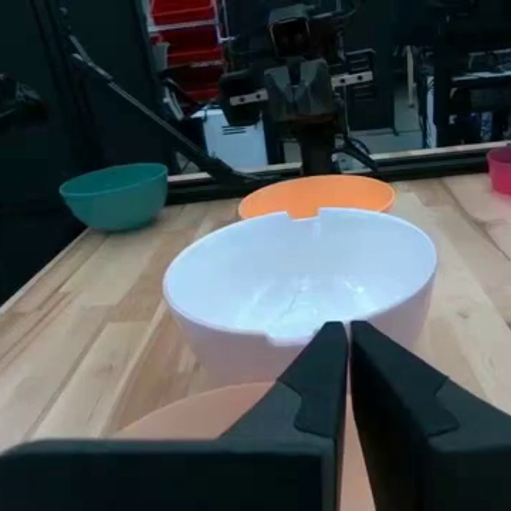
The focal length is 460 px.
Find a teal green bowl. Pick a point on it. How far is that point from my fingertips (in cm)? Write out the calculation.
Where the fingertips would meet: at (345, 337), depth ≈ 10.9 cm
Teal green bowl: at (114, 198), depth ≈ 60.7 cm
Forward = object depth − fingertip depth = 60.7 − 10.9 = 49.8 cm
Right of the fingertips ≈ -25.7 cm
Down from the fingertips ≈ -9.9 cm
Straight-line distance = √(forward² + right² + down²) = √(49.8² + (-25.7)² + (-9.9)²) = 56.9 cm
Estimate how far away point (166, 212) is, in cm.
72.2
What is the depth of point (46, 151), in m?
0.996
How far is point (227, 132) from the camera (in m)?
2.086
